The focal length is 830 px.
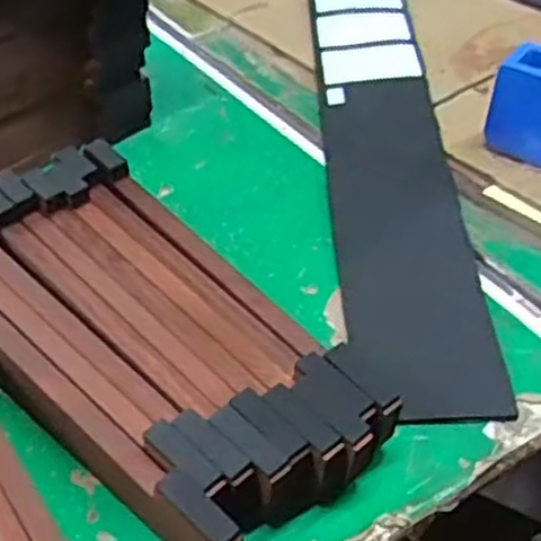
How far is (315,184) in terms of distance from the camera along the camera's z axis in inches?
27.93

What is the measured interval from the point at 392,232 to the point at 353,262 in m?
0.044

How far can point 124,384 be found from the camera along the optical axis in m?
0.483

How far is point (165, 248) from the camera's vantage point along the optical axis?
0.559 m

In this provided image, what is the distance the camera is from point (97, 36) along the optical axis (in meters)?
0.700

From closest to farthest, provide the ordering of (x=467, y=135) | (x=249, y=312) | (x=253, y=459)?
(x=253, y=459) → (x=249, y=312) → (x=467, y=135)

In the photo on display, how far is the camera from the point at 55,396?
473 millimetres

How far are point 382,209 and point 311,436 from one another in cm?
28.2

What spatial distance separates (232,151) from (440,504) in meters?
0.385

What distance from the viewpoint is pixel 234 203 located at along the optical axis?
27.27 inches

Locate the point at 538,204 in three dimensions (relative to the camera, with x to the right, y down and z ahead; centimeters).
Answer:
(21.0, -4.9, 66.2)

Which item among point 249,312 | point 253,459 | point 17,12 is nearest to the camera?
point 253,459

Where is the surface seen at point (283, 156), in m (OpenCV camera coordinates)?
(0.011, -0.098, 0.745)

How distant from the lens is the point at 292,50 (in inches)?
33.15

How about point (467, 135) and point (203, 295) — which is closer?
point (203, 295)

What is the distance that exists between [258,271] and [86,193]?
0.139m

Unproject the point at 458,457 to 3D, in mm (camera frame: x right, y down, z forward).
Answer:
(115, 115, 496)

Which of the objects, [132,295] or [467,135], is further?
[467,135]

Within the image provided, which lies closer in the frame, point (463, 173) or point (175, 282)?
point (175, 282)

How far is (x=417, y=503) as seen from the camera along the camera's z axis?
0.474m

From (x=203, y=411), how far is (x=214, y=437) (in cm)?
3.4

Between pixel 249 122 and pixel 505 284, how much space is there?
0.973 feet

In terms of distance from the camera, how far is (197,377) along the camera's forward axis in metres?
0.487
